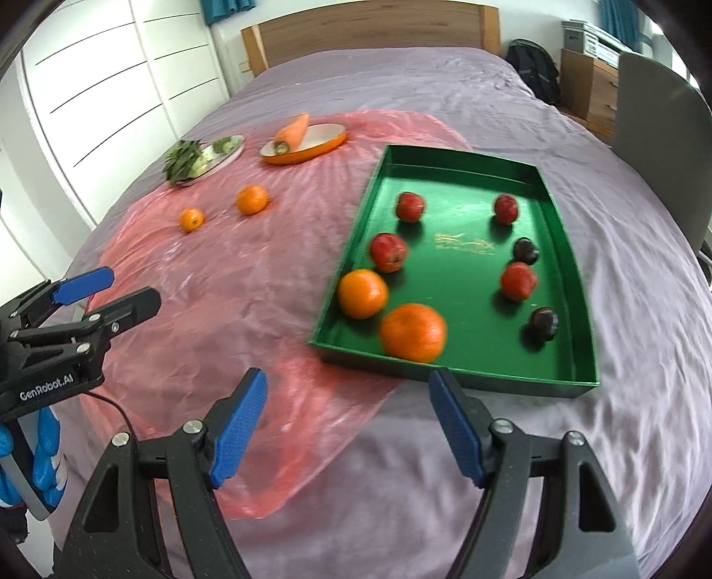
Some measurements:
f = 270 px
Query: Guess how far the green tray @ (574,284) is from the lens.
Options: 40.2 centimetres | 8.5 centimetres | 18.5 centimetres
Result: 18.5 centimetres
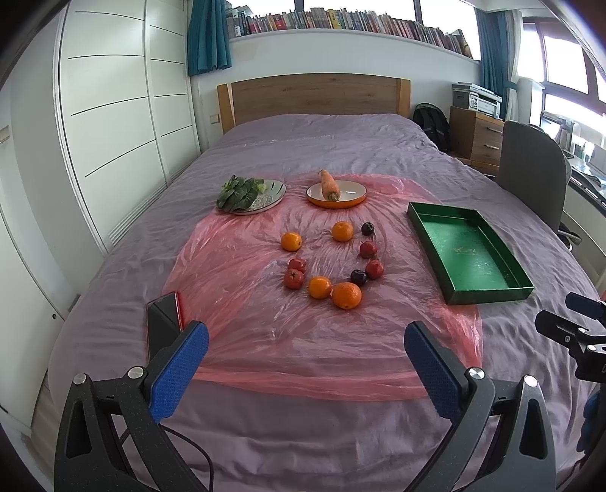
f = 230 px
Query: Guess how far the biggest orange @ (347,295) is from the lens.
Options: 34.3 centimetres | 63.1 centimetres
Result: 34.3 centimetres
